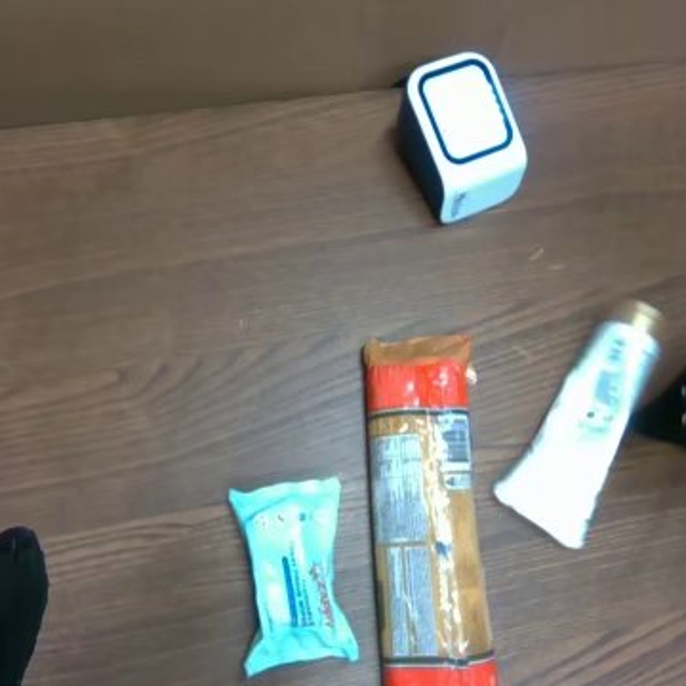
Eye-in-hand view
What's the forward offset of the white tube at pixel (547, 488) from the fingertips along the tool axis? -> around 32.8 cm
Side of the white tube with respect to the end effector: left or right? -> right
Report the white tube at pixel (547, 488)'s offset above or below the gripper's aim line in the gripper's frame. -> 25.3 cm down
